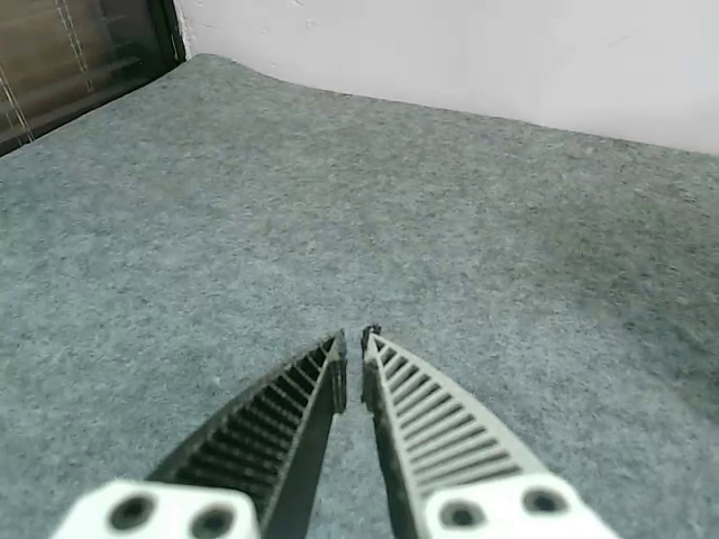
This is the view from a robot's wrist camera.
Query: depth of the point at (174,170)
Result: From the viewpoint of this photo, the point at (174,170) is 40.3 centimeters away.
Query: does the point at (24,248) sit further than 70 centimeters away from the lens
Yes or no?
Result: no
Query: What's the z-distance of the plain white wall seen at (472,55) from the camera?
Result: Looking through the camera, the plain white wall seen at (472,55) is about 43.2 centimeters away.
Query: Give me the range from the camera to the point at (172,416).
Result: The camera's distance to the point at (172,416) comes out to 23.9 centimeters.
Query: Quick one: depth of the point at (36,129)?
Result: Measured from the camera, the point at (36,129) is 50.1 centimeters away.
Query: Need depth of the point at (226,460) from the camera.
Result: The camera's distance to the point at (226,460) comes out to 8.8 centimeters.
